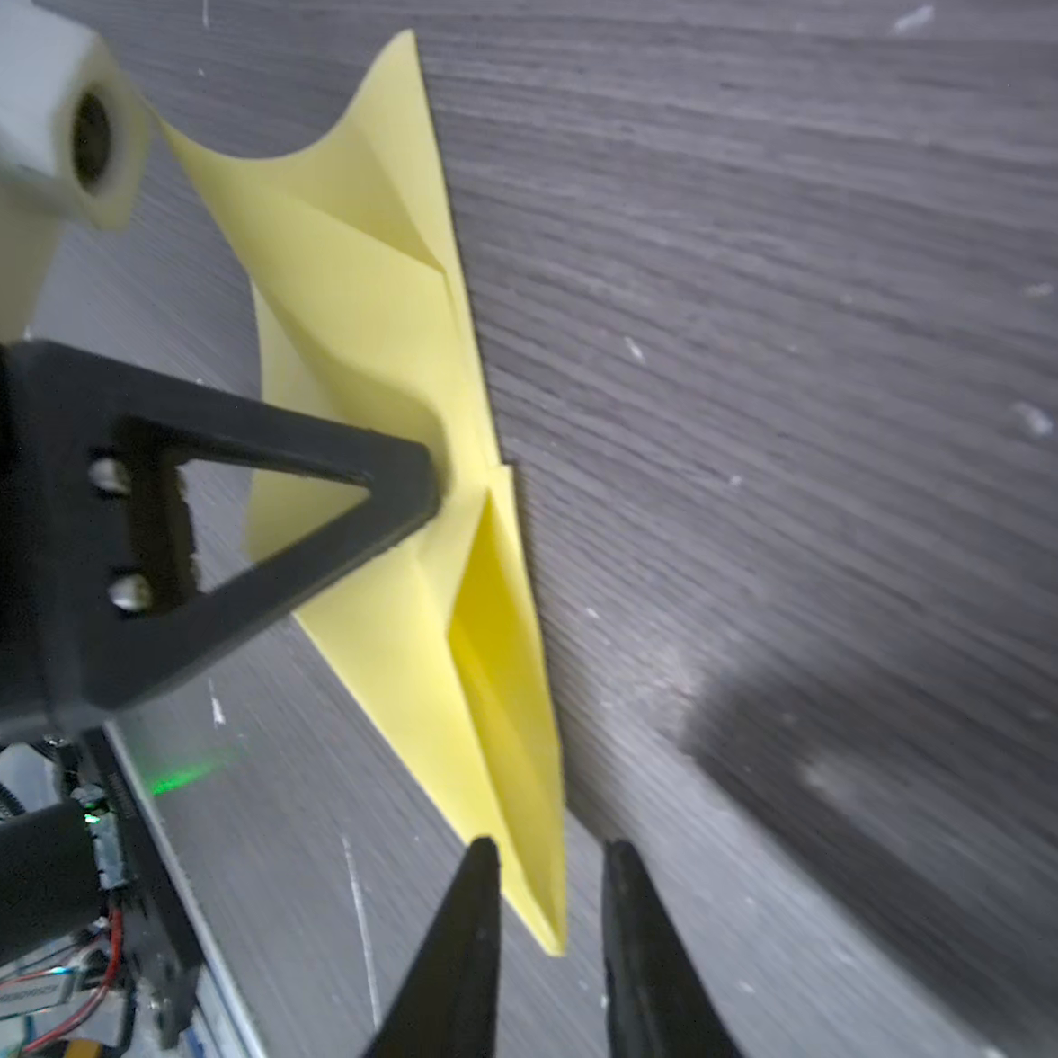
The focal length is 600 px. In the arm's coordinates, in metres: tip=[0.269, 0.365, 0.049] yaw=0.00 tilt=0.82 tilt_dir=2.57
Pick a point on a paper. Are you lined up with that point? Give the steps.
Paper: at (381, 352)
Going straight down, the gripper lands at: (655, 791)
Error right in the picture ≈ -0.074 m
Error up in the picture ≈ 0.087 m
Picture right, in the arm's axes = (cos(yaw), sin(yaw)) = (cos(0.00), sin(0.00)) = (1.000, 0.000)
Picture up, in the arm's axes = (-sin(yaw), cos(yaw)) = (0.000, 1.000)
Move = error right * picture right + error up * picture up = -0.074 * (1.000, 0.000) + 0.087 * (0.000, 1.000) = (-0.074, 0.087) m
Goal = tip + move = (0.269, 0.365) + (-0.074, 0.087) = (0.195, 0.452) m
Distance to move = sqrt((-0.074)^2 + 0.087^2) = 0.114 m
Lined up (within 0.02 m)? 0.114 >= 0.02, so no
